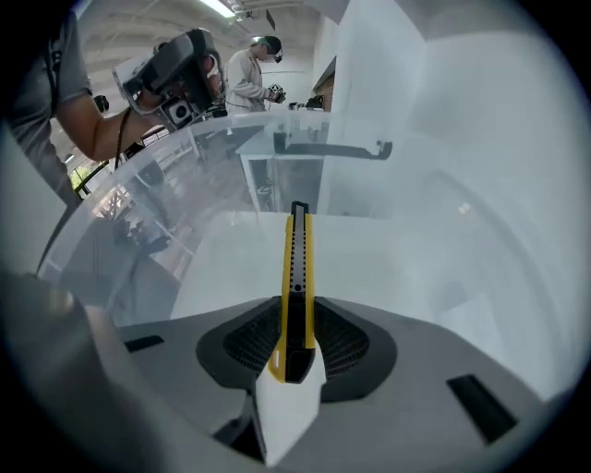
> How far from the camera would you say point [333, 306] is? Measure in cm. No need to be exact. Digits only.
9
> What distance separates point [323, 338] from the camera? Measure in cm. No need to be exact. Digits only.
9
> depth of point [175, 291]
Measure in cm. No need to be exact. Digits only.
27
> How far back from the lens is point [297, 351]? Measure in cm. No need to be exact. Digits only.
10
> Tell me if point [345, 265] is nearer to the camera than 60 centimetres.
yes
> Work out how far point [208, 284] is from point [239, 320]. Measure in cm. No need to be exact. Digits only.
29
